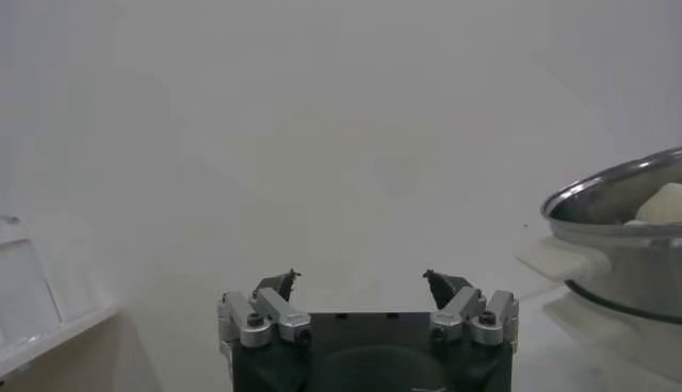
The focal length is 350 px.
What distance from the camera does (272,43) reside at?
0.601m

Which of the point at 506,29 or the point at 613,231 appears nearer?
the point at 613,231

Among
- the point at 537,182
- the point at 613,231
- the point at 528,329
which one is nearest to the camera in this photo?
the point at 613,231

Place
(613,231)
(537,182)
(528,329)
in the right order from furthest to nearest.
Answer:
(537,182), (528,329), (613,231)

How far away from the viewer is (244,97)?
1.999 ft

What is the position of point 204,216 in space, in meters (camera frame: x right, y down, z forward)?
(-0.250, 0.035, 0.630)

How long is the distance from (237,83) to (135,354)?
1.761 ft

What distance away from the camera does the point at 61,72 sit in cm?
59.8

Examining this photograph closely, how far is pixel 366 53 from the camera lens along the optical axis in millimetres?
606

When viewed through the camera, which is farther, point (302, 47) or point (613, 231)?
point (302, 47)

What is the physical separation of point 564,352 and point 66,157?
85.4cm

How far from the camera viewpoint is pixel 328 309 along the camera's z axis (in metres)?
0.656

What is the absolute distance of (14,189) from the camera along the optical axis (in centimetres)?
61.6

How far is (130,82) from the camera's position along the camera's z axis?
60.2cm

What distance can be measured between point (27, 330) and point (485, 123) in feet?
2.744

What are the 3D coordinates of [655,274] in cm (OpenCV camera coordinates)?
(21.2, 5.2, 23.6)

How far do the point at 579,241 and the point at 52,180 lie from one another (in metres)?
0.785

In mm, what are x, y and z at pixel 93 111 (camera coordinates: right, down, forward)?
(-435, -150, 605)

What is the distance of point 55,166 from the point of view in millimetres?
613

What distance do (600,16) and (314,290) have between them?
27.42 inches

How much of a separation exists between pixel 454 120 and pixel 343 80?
8.21 inches

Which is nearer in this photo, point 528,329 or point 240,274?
point 528,329

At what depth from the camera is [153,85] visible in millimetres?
603
